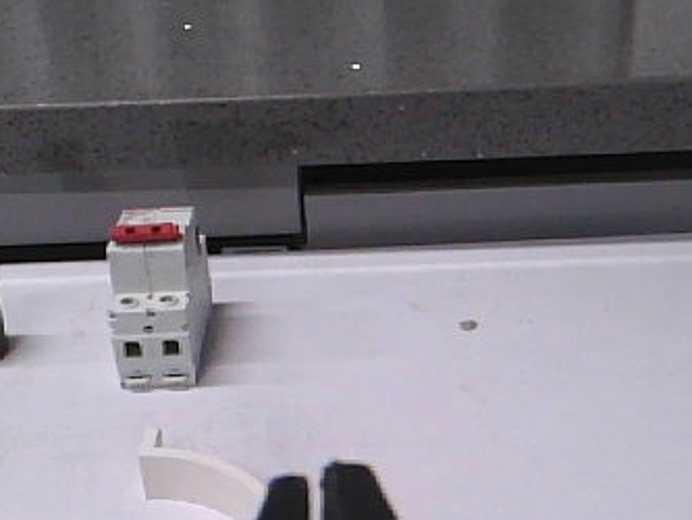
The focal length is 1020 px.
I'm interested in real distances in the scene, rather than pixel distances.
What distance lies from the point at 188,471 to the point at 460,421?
12.1 centimetres

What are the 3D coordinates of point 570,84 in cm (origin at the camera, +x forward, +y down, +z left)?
(53.2, -9.0, -11.5)

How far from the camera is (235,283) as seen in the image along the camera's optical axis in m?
0.558

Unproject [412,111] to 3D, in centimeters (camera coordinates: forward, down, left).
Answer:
(53.7, -7.8, -3.5)

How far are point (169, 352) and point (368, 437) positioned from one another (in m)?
0.100

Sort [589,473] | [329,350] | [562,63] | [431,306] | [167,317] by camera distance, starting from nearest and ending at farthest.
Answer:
[589,473] < [167,317] < [329,350] < [431,306] < [562,63]

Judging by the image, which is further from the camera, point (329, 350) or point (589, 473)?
point (329, 350)

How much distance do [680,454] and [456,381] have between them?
0.101 m

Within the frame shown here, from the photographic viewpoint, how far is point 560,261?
0.567 m

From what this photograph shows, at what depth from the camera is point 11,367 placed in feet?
1.617

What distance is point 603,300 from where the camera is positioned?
526 mm

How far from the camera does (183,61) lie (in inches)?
23.88

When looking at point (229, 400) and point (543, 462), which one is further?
point (229, 400)

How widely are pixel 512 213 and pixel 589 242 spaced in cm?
4.6

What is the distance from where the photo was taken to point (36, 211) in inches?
22.70

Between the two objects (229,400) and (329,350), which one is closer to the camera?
(229,400)

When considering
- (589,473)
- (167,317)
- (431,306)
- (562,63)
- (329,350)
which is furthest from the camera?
(562,63)

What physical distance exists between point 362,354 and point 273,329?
2.05 inches

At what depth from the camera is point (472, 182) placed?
0.582 metres

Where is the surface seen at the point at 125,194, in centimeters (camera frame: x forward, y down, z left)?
(57.0, -3.7, 12.3)

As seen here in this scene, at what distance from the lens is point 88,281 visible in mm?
570

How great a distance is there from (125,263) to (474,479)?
180 millimetres

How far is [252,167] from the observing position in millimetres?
567
